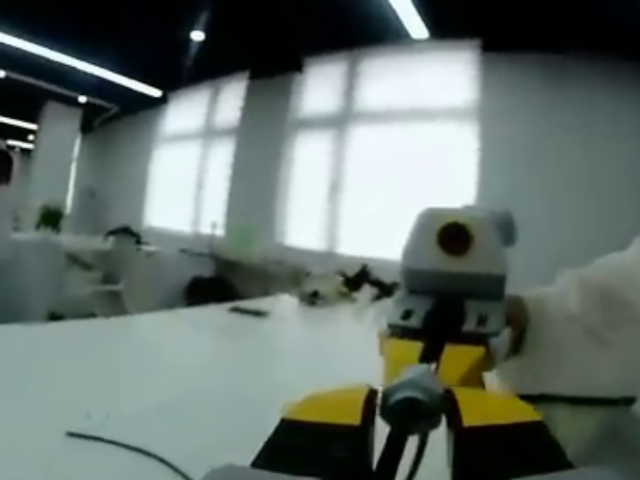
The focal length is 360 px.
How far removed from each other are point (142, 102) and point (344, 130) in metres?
3.40

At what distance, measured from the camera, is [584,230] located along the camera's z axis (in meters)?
1.95

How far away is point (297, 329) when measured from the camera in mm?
1272

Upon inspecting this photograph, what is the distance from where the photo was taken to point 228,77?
3.62 metres

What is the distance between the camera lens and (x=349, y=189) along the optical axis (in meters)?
2.84

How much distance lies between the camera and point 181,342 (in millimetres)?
984

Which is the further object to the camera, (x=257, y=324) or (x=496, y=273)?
(x=257, y=324)

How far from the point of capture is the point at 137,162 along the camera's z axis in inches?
174.12

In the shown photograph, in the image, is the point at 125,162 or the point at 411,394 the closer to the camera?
the point at 411,394

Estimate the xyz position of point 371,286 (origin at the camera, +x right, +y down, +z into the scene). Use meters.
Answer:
(0.279, 0.256, 1.947)

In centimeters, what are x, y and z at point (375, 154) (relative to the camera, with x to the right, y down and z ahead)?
(41.9, -67.1, 274.0)

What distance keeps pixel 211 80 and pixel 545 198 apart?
3619 mm

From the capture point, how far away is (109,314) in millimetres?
2220

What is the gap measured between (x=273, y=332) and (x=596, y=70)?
2.74 m

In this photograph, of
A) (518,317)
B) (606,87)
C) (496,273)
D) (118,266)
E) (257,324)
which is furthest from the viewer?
(118,266)

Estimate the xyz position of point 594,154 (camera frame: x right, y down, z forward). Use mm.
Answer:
(1858, -599, 1904)

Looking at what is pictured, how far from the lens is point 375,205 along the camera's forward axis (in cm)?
272.7

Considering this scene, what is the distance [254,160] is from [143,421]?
118.61 inches

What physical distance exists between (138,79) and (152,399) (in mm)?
4122

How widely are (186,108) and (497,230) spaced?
4403mm

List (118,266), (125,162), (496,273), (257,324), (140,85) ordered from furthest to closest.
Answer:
(125,162) → (140,85) → (118,266) → (257,324) → (496,273)

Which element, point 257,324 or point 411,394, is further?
point 257,324

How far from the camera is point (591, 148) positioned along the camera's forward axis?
1.92m
